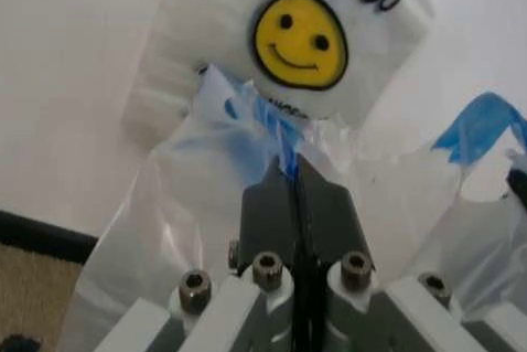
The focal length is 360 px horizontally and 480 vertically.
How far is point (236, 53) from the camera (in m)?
0.41
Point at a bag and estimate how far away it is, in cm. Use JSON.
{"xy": [308, 2], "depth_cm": 40.6}
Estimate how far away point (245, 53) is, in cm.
41.1
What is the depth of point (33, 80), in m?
0.42
